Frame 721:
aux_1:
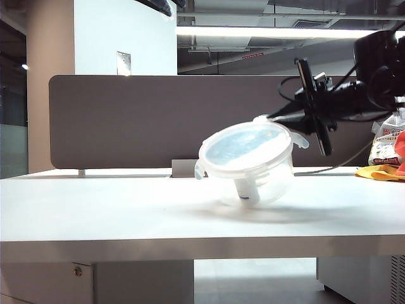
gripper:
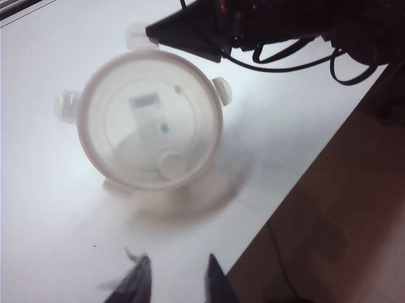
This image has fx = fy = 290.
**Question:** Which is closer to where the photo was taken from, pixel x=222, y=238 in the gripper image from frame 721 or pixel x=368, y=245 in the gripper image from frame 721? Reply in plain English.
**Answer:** Of pixel x=222, y=238 in the gripper image from frame 721 and pixel x=368, y=245 in the gripper image from frame 721, the camera is closer to pixel x=222, y=238 in the gripper image from frame 721.

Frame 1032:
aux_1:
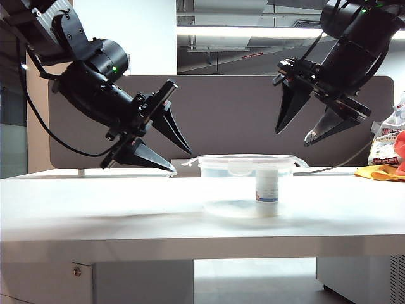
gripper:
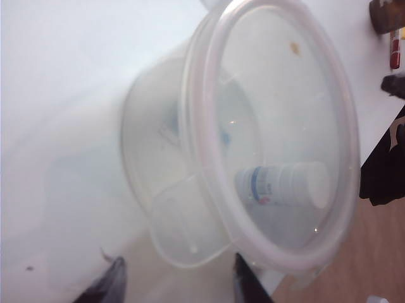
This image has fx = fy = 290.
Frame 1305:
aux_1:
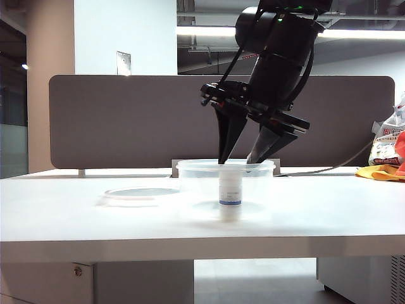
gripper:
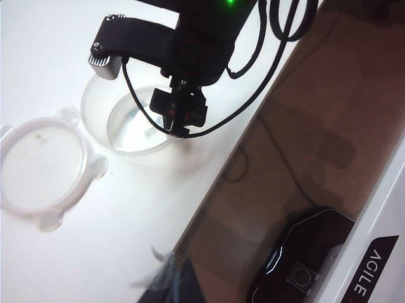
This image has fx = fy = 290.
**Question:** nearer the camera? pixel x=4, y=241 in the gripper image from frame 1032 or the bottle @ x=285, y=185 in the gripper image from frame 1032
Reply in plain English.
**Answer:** Between pixel x=4, y=241 in the gripper image from frame 1032 and the bottle @ x=285, y=185 in the gripper image from frame 1032, the one closer to the camera is pixel x=4, y=241 in the gripper image from frame 1032.

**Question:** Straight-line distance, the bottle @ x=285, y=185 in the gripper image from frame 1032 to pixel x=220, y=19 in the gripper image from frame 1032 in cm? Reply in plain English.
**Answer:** The distance of the bottle @ x=285, y=185 in the gripper image from frame 1032 from pixel x=220, y=19 in the gripper image from frame 1032 is about 12.0 cm.

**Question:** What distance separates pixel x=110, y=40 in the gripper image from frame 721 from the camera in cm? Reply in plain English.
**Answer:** The depth of pixel x=110, y=40 in the gripper image from frame 721 is 51.2 cm.

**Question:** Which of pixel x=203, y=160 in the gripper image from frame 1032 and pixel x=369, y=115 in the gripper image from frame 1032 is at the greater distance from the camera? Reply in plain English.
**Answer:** Checking pixel x=203, y=160 in the gripper image from frame 1032 against pixel x=369, y=115 in the gripper image from frame 1032, the farther from the camera turns out to be pixel x=369, y=115 in the gripper image from frame 1032.

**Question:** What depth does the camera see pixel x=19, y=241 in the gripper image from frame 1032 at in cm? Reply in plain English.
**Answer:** Pixel x=19, y=241 in the gripper image from frame 1032 lies at roughly 13.4 cm from the camera.

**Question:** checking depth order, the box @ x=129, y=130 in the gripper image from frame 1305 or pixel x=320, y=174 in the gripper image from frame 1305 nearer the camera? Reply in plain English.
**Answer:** Between the box @ x=129, y=130 in the gripper image from frame 1305 and pixel x=320, y=174 in the gripper image from frame 1305, the one more in the foreground is the box @ x=129, y=130 in the gripper image from frame 1305.

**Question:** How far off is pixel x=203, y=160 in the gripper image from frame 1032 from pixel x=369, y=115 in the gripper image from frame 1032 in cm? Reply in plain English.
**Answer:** The estimated distance from pixel x=203, y=160 in the gripper image from frame 1032 to pixel x=369, y=115 in the gripper image from frame 1032 is 47.3 cm.

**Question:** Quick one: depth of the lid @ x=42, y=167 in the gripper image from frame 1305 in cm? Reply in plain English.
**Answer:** The distance from the camera to the lid @ x=42, y=167 in the gripper image from frame 1305 is 45.2 cm.

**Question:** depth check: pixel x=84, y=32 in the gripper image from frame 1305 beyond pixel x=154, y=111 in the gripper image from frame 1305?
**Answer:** Yes.

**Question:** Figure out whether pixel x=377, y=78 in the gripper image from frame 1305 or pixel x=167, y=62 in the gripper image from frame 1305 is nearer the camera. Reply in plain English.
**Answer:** Between pixel x=167, y=62 in the gripper image from frame 1305 and pixel x=377, y=78 in the gripper image from frame 1305, the one that comes first in depth is pixel x=167, y=62 in the gripper image from frame 1305.

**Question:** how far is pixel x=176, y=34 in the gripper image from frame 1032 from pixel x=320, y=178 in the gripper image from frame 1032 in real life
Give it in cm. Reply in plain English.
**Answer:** The direct distance between pixel x=320, y=178 in the gripper image from frame 1032 and pixel x=176, y=34 in the gripper image from frame 1032 works out to 14.6 cm.

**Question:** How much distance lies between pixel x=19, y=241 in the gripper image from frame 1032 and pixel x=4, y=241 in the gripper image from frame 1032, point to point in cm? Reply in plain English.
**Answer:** The real-world distance between pixel x=19, y=241 in the gripper image from frame 1032 and pixel x=4, y=241 in the gripper image from frame 1032 is approximately 0.6 cm.

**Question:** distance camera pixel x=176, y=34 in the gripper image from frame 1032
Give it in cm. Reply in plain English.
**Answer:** From the lens, pixel x=176, y=34 in the gripper image from frame 1032 is about 21.4 cm away.

